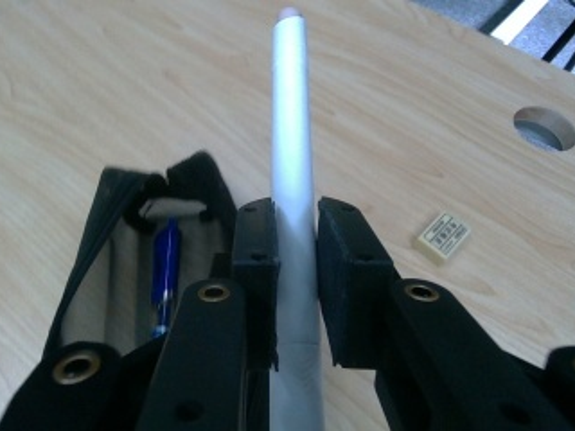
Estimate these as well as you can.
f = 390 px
(1) width of the small white eraser?
Solution: 22mm
(2) Who's closer to the camera, the white pen near (x=293, y=151) or the blue pen near (x=166, y=273)?
Solution: the white pen
(3) how far away is the black pencil case from the camera in this shot
Solution: 253mm
(4) Please report the distance between the lens and the small white eraser.
Solution: 253mm
